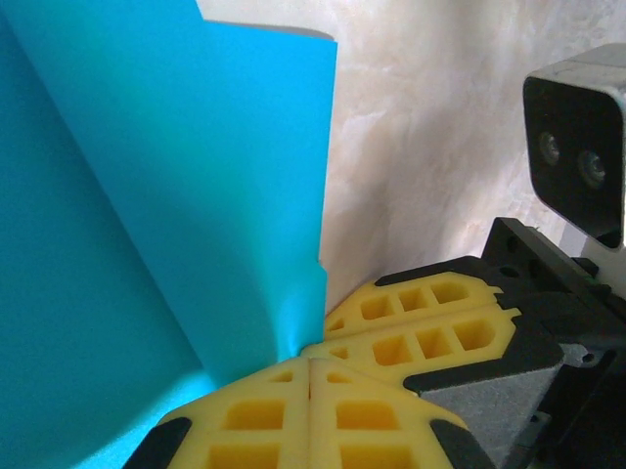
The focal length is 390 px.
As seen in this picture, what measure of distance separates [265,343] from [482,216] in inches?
6.90

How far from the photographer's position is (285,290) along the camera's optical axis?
0.337ft

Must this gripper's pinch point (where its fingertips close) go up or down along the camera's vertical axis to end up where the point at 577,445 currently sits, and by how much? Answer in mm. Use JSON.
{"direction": "down", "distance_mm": 26}

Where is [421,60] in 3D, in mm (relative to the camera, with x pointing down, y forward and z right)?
(-58, 126, 38)

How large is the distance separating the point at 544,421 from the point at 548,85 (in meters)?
0.094

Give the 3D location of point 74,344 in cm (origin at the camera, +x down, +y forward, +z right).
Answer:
(1.9, 6.8, -4.1)

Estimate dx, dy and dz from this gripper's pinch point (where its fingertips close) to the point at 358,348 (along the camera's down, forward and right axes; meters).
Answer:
(-0.002, 0.019, 0.014)

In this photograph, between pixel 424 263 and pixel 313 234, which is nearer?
pixel 313 234

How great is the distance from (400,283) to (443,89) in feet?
0.244

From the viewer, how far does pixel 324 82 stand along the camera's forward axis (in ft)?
0.301

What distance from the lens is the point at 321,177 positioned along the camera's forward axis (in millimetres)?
103

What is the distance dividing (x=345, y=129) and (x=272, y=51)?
0.036m

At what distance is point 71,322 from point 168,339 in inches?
0.79

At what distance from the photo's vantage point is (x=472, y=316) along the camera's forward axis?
11.1 cm

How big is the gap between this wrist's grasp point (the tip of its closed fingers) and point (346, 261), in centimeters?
4.6

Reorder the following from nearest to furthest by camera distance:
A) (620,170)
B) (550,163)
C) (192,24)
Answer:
(192,24) → (620,170) → (550,163)

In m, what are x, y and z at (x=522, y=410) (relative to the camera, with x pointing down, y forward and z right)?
(0.045, 0.098, 0.056)

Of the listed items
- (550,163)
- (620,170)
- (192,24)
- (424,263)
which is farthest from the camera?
(424,263)

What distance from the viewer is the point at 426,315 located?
0.387ft

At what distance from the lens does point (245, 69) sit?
7.4cm

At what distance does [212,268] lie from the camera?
82 mm

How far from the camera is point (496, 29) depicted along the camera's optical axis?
161 mm

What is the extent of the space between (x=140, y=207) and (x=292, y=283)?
49 mm

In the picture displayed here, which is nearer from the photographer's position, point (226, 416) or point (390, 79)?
point (226, 416)

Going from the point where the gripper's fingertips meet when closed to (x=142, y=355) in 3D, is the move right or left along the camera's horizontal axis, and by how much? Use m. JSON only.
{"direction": "left", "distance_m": 0.034}

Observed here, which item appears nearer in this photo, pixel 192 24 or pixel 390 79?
pixel 192 24

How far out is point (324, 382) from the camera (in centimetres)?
7.8
